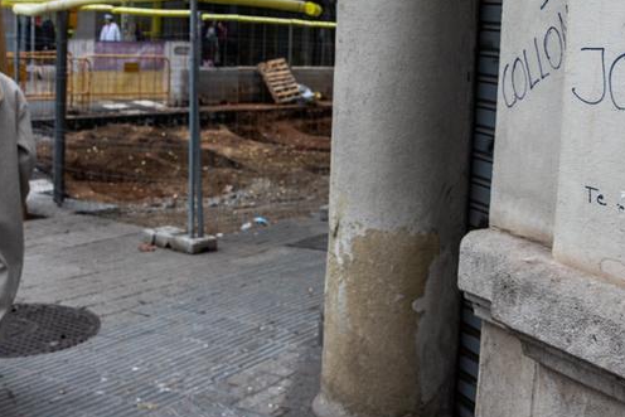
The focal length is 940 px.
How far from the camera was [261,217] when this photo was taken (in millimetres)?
9283

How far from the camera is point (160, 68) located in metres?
15.3

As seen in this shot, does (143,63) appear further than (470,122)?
Yes

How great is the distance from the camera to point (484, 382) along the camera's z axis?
9.13 ft

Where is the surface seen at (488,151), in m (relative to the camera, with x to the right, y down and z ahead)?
(0.61, -0.20, 3.23)

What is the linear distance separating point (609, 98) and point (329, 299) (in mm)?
1490

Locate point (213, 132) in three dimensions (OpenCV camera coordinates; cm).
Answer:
(-152, -119, 1463)

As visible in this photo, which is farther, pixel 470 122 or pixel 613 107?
pixel 470 122

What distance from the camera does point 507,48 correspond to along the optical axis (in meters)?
2.73

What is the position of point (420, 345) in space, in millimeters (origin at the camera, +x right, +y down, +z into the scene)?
(376, 473, 3292)

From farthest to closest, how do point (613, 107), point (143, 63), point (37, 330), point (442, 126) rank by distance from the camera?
point (143, 63), point (37, 330), point (442, 126), point (613, 107)

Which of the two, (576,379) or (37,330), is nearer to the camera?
(576,379)

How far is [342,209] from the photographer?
3.28 m

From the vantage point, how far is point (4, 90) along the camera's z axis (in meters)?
4.25

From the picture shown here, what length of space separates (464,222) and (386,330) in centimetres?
47

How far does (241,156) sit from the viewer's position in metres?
13.1

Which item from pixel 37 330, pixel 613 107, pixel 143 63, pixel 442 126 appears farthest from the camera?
pixel 143 63

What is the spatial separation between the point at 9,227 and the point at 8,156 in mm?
314

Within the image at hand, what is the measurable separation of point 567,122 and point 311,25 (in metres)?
15.4

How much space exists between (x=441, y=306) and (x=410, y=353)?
0.19 meters

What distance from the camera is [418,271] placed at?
10.6 ft

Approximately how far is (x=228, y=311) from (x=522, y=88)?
11.7 feet

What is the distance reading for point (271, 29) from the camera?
56.3ft
